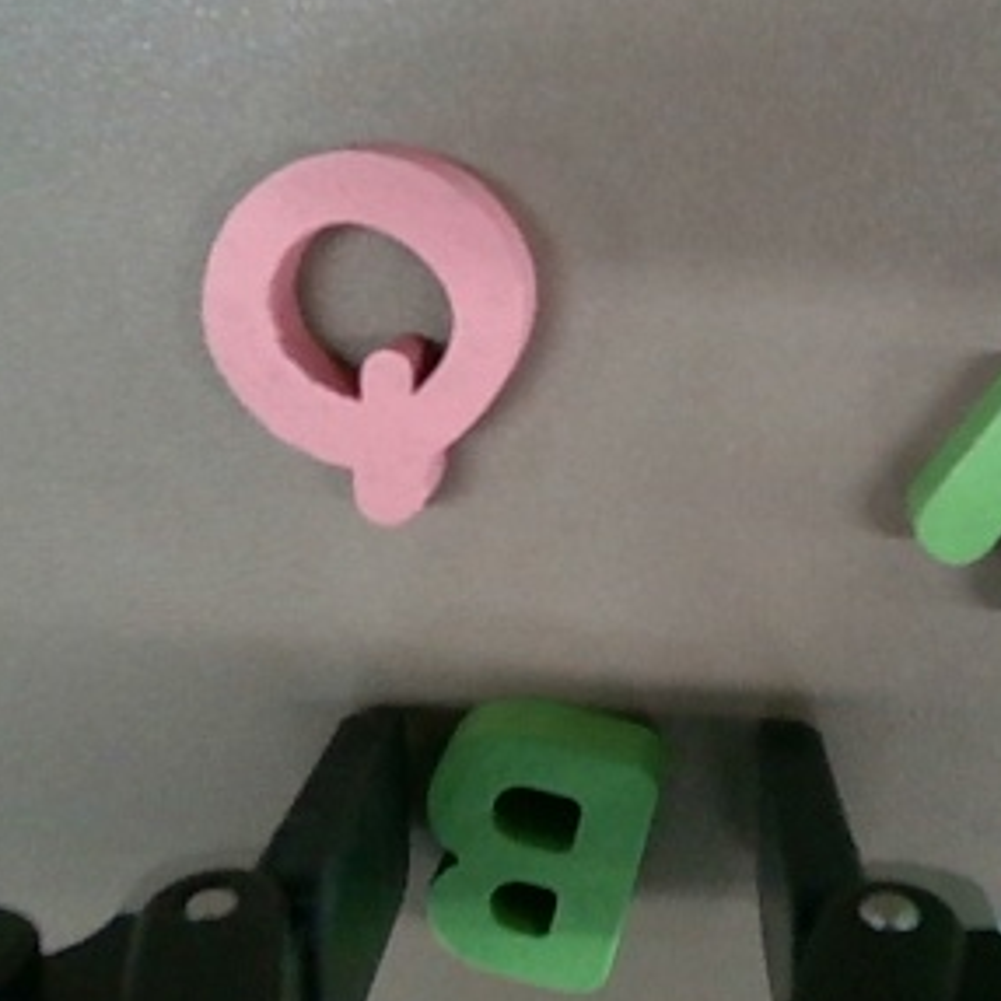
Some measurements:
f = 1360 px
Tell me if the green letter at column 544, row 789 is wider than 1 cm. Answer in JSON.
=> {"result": true}
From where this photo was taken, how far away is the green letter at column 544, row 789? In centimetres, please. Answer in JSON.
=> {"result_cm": 15.7}
